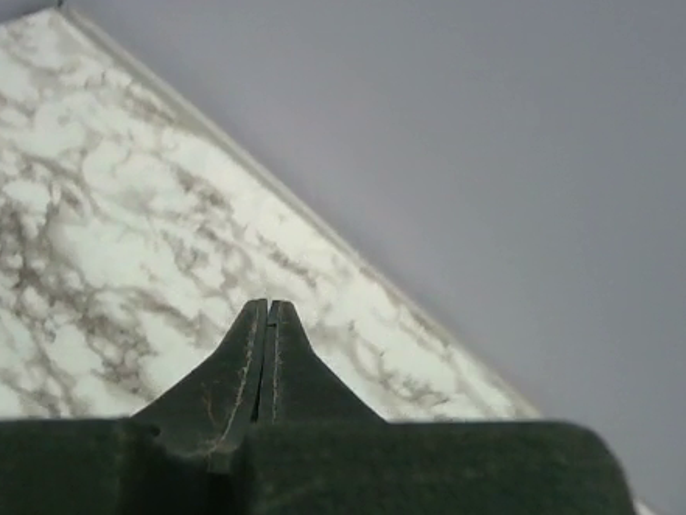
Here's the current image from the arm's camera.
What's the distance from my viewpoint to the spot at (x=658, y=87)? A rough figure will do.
53 cm
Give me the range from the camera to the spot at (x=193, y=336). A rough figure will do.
66 cm
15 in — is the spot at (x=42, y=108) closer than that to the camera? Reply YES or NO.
NO
